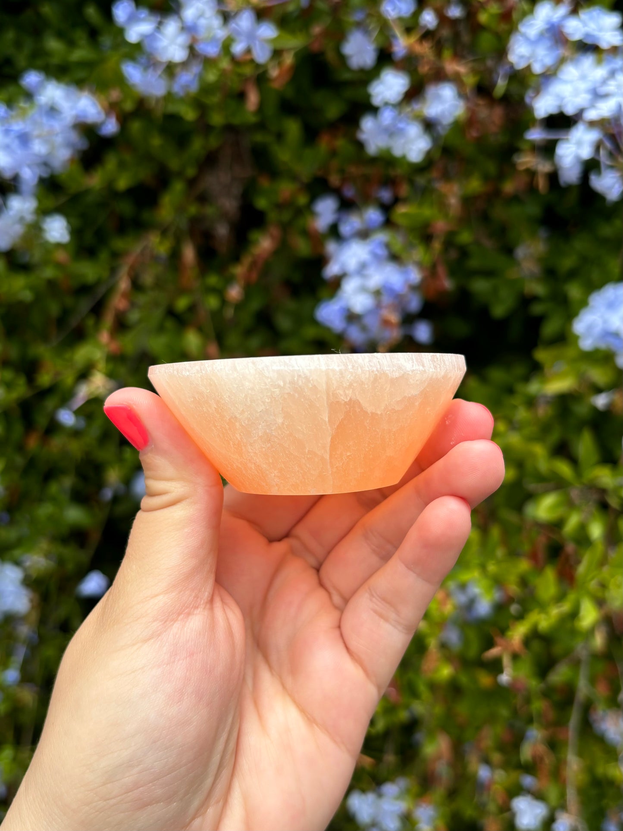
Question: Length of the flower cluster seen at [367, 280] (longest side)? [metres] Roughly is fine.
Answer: The actual length of the flower cluster seen at [367, 280] is close to 0.09 m.

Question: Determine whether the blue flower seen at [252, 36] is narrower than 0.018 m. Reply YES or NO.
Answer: NO.

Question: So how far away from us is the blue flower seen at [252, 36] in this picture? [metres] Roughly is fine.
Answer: The blue flower seen at [252, 36] appears at a camera distance of 0.61 m.

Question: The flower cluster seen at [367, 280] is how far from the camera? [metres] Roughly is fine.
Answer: The estimated depth of the flower cluster seen at [367, 280] from the camera is 0.64 m.

